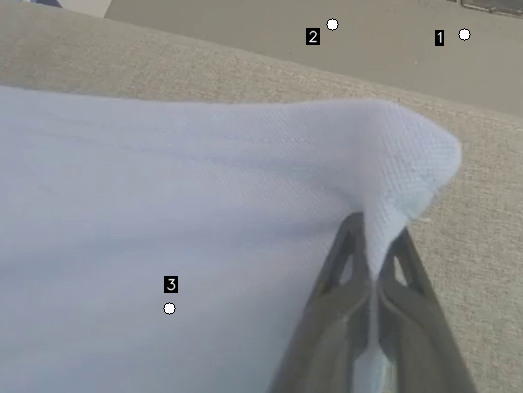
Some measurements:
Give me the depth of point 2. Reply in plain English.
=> The estimated depth of point 2 from the camera is 61.5 cm.
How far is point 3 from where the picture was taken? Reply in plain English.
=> From the viewpoint of this photo, point 3 is 17.4 cm away.
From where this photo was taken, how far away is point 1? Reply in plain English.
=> The depth of point 1 is 58.5 cm.
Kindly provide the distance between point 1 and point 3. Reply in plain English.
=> The real-world distance between point 1 and point 3 is approximately 58.6 cm.
